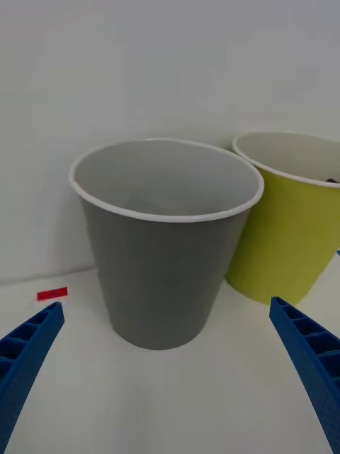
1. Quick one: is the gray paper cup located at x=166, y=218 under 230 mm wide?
Yes
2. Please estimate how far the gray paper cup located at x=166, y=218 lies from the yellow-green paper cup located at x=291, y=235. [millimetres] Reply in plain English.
It's about 216 mm.
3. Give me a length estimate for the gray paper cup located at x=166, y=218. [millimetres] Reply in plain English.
around 261 mm
